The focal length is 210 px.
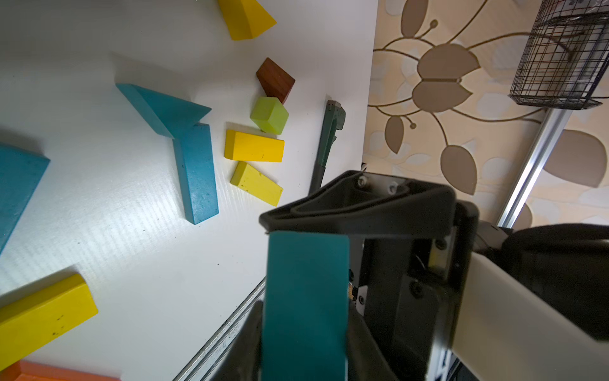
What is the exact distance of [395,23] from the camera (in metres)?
0.557

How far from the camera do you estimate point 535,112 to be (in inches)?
19.08

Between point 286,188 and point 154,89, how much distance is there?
222mm

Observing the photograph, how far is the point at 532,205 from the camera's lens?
1.805 feet

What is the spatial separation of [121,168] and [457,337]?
0.239 metres

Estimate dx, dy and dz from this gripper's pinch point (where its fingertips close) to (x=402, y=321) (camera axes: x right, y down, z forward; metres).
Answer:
(0.050, 0.012, 0.014)

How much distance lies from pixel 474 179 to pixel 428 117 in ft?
0.688

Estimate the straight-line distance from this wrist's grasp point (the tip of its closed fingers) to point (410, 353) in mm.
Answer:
59

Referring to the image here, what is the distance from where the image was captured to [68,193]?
5.60 inches

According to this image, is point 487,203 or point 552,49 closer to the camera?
point 552,49

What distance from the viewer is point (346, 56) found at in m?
0.430

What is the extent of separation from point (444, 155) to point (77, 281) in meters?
0.751

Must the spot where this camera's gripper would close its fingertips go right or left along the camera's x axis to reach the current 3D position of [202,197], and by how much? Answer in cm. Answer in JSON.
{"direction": "left", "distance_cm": 10.1}

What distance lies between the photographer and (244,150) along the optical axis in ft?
0.800

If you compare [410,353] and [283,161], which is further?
[283,161]

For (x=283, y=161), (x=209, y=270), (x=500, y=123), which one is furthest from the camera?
(x=500, y=123)

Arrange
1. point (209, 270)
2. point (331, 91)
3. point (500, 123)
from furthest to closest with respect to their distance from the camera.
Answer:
point (500, 123), point (331, 91), point (209, 270)

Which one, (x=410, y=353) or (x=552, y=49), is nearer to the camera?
(x=410, y=353)

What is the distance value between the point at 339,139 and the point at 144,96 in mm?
408

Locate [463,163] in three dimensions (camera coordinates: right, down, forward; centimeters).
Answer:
(45.0, -6.9, 60.0)

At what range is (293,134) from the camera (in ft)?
1.120

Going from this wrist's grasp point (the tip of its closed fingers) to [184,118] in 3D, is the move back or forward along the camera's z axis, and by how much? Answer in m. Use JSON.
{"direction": "forward", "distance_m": 0.071}

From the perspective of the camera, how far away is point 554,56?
1.377 ft

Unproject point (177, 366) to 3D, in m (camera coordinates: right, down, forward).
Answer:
(-0.150, 0.196, 0.252)

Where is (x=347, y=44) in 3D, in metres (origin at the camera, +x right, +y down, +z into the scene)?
(0.088, -0.273, 0.425)

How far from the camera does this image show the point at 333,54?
38.7cm

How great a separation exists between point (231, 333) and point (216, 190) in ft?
0.735
